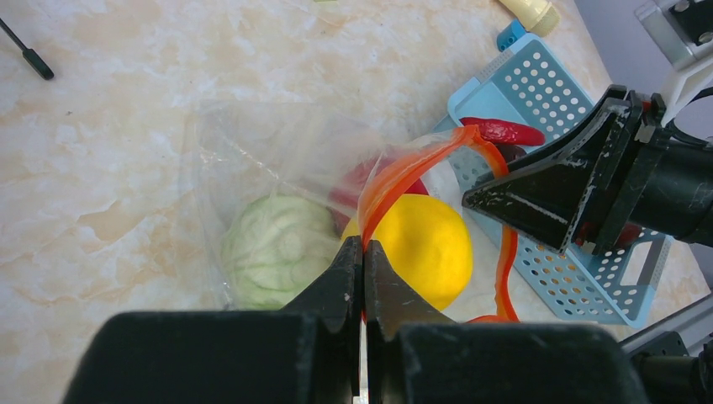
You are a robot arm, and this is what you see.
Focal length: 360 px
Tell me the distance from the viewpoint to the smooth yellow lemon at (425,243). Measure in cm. I'd estimate 18.7 centimeters.
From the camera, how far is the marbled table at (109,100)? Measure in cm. Its depth is about 30.4 centimeters.
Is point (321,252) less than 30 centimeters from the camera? Yes
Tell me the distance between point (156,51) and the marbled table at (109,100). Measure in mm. I get 66 millimeters.
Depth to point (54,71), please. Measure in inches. Somewhere near 11.6 inches.
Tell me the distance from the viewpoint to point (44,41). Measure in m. 0.298 meters.
